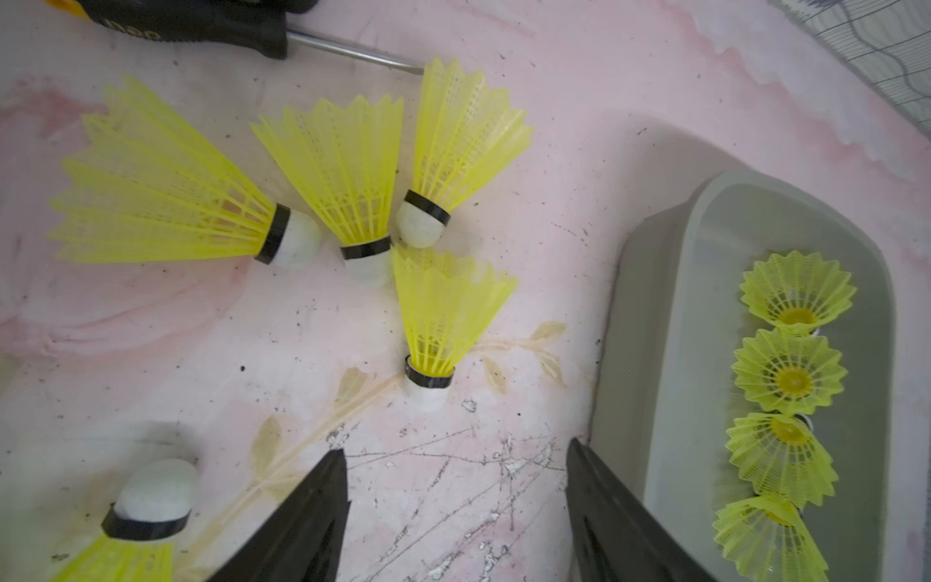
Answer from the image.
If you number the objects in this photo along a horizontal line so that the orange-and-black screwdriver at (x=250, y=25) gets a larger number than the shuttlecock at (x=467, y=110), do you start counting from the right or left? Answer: right
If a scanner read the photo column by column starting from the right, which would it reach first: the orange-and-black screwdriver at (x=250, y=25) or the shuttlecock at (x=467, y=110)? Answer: the shuttlecock
